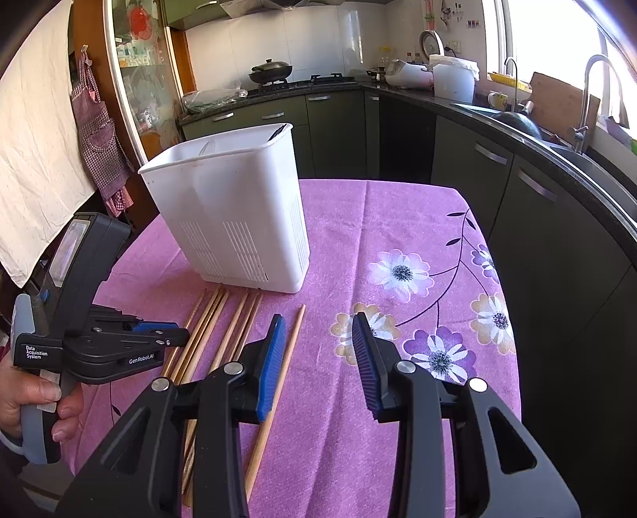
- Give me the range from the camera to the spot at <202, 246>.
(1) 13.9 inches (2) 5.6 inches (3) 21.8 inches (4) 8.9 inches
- (4)
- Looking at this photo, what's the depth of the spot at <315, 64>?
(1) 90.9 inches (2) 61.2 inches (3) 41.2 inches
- (2)
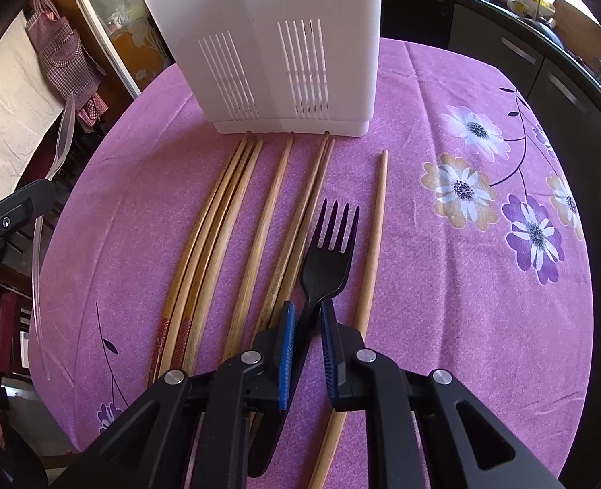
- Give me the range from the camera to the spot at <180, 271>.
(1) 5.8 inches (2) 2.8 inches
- (1)
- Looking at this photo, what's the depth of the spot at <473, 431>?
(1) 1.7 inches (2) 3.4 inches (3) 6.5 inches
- (1)
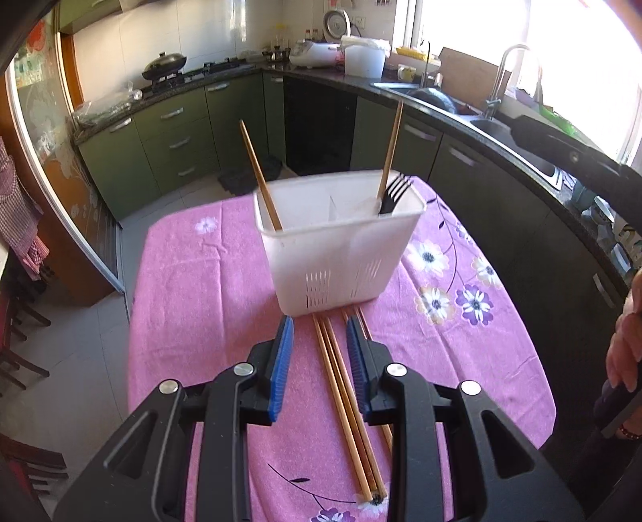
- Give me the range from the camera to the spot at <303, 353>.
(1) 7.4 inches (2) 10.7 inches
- (2)
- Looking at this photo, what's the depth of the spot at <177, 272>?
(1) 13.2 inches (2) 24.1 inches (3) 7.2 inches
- (1)
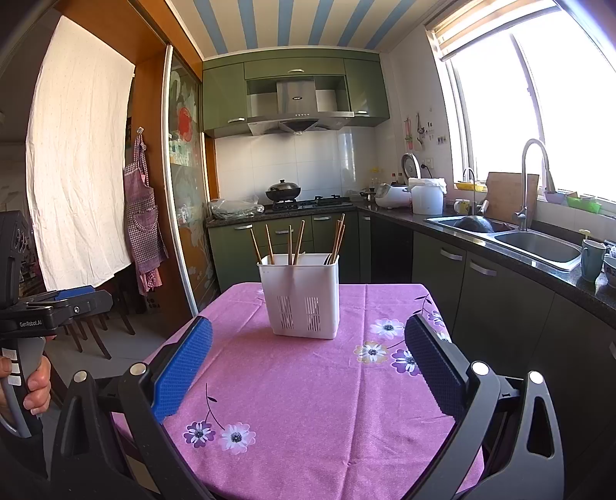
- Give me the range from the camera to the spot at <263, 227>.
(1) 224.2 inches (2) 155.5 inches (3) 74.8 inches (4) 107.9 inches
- (3)
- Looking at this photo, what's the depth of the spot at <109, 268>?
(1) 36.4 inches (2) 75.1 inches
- (1)
